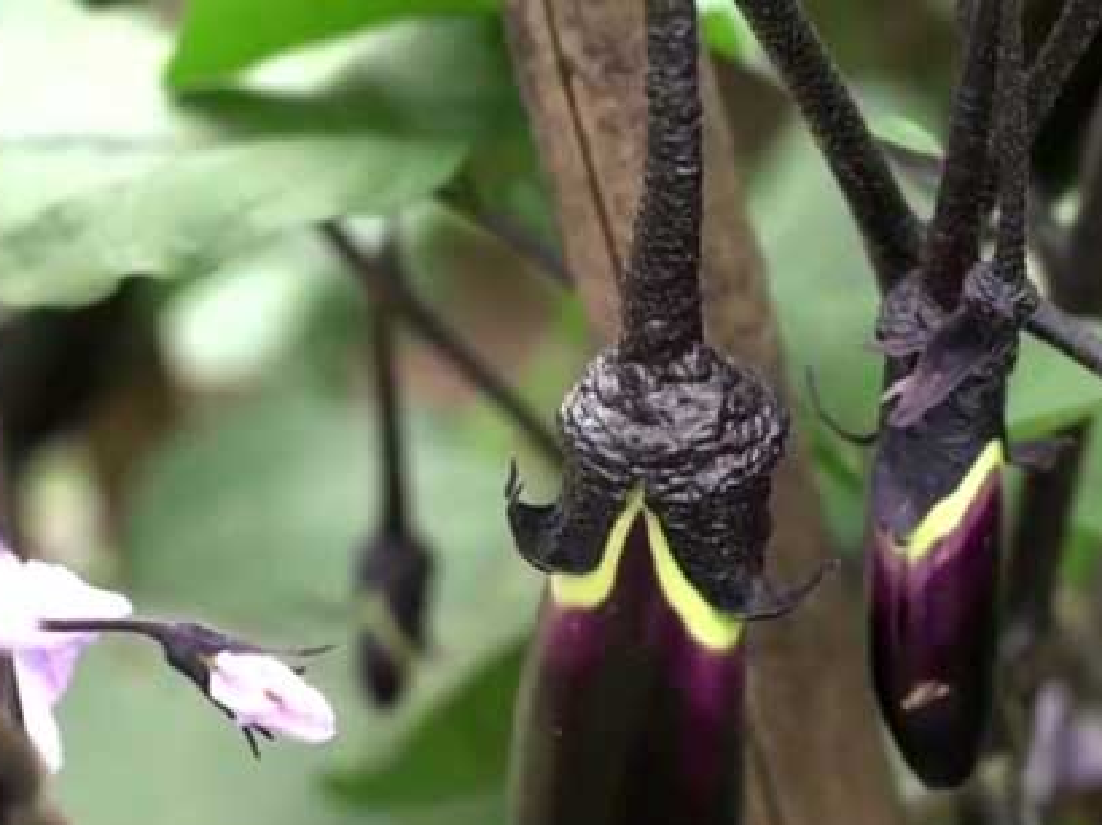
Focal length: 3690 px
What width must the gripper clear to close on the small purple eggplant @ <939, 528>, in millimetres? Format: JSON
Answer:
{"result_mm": 18}
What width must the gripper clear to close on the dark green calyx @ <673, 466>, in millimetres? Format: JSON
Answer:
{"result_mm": 38}
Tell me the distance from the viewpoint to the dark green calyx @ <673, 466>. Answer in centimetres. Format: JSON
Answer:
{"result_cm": 53.7}
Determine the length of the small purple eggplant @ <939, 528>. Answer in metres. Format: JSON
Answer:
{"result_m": 0.078}
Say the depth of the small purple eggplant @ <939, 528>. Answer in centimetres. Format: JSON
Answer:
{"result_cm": 54.8}
